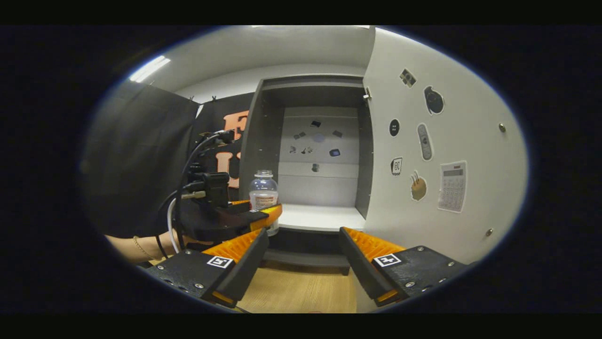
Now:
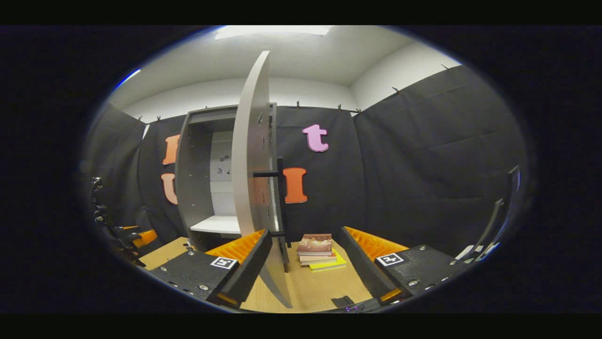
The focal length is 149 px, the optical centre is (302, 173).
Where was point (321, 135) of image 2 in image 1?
hidden
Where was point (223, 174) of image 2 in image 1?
[297, 154]
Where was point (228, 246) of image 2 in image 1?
on the gripper
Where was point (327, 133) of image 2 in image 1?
hidden
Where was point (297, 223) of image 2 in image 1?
hidden
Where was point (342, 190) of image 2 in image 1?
hidden
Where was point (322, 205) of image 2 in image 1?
hidden
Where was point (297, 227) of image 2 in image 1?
hidden
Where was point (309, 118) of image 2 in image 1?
hidden
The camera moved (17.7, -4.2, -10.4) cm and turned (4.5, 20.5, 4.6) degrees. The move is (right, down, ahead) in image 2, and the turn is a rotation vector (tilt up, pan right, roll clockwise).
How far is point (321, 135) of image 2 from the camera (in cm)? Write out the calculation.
In image 1: hidden, so can't triangulate
Depth by eye ≈ 113.7 cm
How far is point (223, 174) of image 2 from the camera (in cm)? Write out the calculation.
In image 1: (297, 154)
Lens distortion: too large to triangulate
Depth by eye ≈ 79.1 cm
